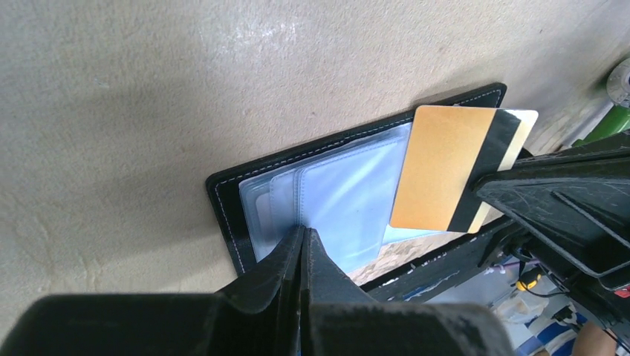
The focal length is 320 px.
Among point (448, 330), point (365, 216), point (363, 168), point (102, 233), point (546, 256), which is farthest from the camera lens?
point (546, 256)

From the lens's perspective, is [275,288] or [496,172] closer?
[275,288]

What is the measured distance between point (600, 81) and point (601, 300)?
9.41 inches

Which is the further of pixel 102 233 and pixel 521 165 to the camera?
pixel 521 165

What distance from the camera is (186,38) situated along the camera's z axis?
3.28 inches

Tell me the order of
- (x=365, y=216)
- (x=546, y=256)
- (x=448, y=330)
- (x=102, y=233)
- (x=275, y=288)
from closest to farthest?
(x=448, y=330) → (x=275, y=288) → (x=102, y=233) → (x=365, y=216) → (x=546, y=256)

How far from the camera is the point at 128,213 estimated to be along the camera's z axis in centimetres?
11.0

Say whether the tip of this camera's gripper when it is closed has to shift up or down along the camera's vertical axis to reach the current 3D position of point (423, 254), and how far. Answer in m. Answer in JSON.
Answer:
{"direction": "down", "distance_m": 0.046}

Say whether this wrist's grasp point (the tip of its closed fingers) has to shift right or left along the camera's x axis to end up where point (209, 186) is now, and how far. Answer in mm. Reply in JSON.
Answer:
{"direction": "left", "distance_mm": 32}

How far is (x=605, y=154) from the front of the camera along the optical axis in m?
0.151

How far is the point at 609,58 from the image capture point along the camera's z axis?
21.7 centimetres

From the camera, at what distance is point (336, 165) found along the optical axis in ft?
0.449

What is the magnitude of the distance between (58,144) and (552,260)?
0.480 m

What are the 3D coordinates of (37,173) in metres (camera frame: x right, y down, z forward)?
(-0.078, -0.002, 0.087)

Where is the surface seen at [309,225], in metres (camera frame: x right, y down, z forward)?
(-0.005, 0.022, 0.153)

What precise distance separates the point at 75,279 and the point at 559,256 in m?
0.469

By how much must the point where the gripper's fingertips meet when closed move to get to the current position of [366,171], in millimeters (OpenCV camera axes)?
(30, -29, 2)

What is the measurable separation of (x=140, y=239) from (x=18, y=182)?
0.140ft

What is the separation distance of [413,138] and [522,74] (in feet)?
0.269

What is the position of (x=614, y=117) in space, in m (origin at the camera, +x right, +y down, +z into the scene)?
(0.243, -0.052, 0.261)

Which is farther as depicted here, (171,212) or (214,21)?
(171,212)

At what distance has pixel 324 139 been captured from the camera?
132 millimetres

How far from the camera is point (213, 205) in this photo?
12.1 cm

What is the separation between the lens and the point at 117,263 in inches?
4.83

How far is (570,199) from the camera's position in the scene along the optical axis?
15.6 cm

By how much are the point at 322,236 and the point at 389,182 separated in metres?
0.045

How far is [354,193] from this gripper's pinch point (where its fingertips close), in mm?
32
